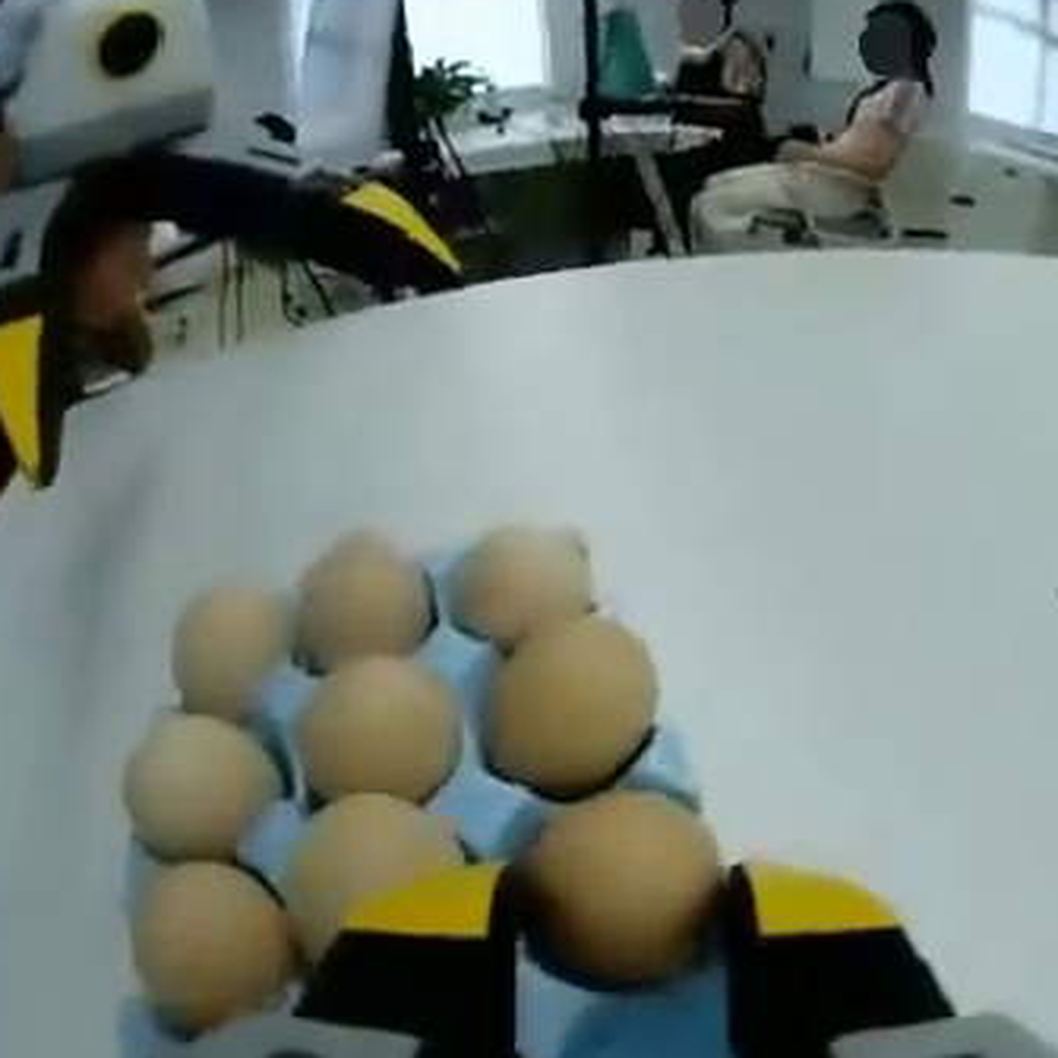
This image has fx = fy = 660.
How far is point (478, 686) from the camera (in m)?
0.163
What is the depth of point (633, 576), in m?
0.245
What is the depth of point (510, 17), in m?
2.878
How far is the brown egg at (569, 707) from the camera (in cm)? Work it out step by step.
True size ≈ 3.9 cm
Opposite edges: (487, 707), (655, 707)
Size in the image = 655 - 487 = 168 px
Distance from the camera = focal length · true size / size in the image = 660 · 3.9 / 168 = 15.3 cm
